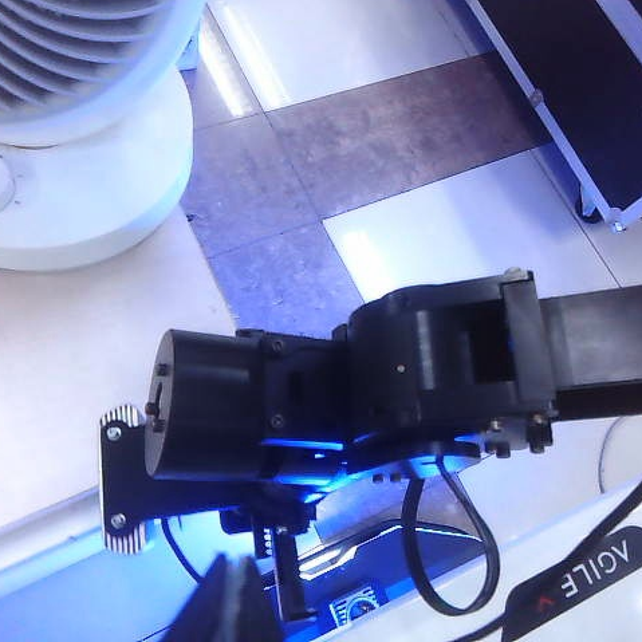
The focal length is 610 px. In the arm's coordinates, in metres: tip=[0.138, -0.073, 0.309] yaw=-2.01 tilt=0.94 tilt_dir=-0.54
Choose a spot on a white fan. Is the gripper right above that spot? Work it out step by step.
White fan: at (28, 125)
Spot straight below the gripper: (203, 588)
Error right in the image: about -0.096 m
Error up in the image: about 0.189 m
Image right, in the arm's axes = (cos(yaw), sin(yaw)) = (cos(-2.01), sin(-2.01)) = (-0.425, -0.905)
Image up, in the arm's axes = (-sin(yaw), cos(yaw)) = (0.905, -0.425)
Move = error right * image right + error up * image up = -0.096 * (-0.425, -0.905) + 0.189 * (0.905, -0.425) = (0.212, 0.007) m
New position = tip + move = (0.138, -0.073) + (0.212, 0.007) = (0.350, -0.066) m
Length of the move = sqrt(0.212^2 + 0.007^2) = 0.212 m
Lined up (within 0.02 m)? 0.212 >= 0.02, so no
